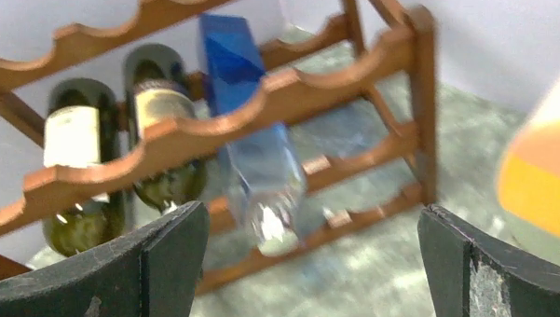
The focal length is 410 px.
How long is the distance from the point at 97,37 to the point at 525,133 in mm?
431

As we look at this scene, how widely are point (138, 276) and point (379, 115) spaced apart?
49.7cm

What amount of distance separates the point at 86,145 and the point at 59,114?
6.1cm

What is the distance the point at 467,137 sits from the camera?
52.0cm

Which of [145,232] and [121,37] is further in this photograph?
[121,37]

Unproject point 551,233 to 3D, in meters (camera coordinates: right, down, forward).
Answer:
(0.238, 0.066, 0.327)

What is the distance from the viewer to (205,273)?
19.41 inches

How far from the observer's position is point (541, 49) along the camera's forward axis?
17.35 inches

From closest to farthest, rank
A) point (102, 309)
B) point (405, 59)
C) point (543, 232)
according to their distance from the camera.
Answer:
1. point (102, 309)
2. point (405, 59)
3. point (543, 232)

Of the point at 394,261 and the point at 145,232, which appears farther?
the point at 394,261

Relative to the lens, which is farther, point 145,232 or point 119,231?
point 119,231

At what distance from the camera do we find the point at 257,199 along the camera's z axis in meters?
0.334

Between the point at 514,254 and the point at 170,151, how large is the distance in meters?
0.271

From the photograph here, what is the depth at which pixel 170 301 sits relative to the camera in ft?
0.390

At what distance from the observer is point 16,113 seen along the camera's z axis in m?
0.500

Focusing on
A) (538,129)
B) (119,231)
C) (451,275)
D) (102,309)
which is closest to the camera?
(102,309)

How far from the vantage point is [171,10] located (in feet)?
1.487

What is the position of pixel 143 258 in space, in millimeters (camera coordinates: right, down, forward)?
(-33, 24, 103)

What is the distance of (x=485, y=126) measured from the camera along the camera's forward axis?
52.1cm

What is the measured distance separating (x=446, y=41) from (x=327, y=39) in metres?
0.172

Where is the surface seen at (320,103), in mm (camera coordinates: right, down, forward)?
(33, -44, 320)

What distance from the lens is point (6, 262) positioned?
394 millimetres

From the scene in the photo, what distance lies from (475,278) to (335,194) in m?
0.449
